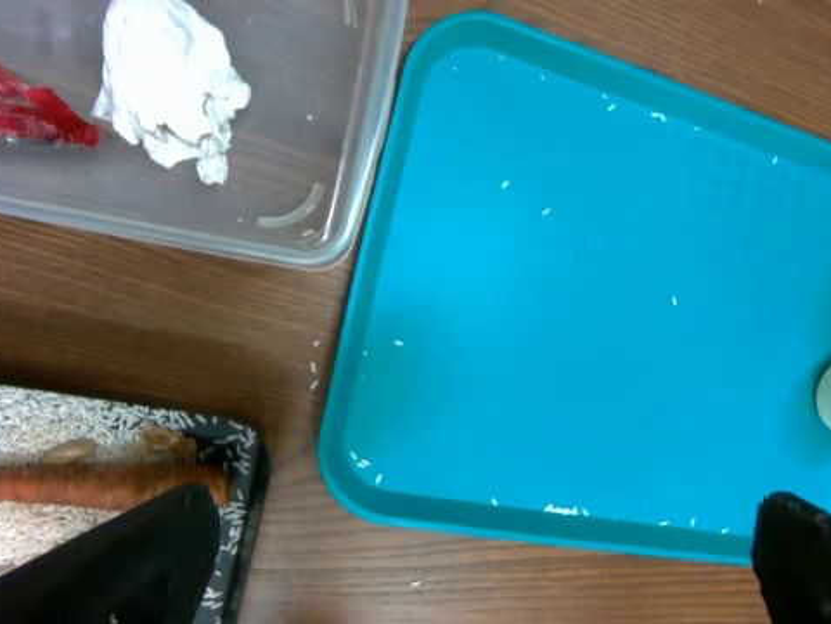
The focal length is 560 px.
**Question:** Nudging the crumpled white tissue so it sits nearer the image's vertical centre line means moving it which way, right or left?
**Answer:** right

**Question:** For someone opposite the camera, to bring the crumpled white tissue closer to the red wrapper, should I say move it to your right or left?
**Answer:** right

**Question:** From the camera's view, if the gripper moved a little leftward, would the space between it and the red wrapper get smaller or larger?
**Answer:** smaller

